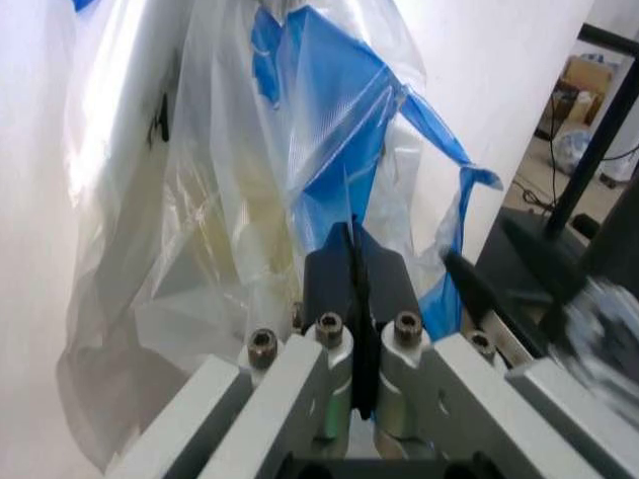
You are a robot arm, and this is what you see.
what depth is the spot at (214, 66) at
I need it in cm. roughly 23.5 cm
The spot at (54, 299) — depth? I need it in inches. roughly 11.0 in
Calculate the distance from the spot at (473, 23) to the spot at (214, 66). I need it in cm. roughly 30.0 cm
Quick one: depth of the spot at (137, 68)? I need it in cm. roughly 17.0 cm
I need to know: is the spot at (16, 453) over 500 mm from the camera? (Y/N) N
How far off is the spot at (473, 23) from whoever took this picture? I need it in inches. roughly 14.7 in
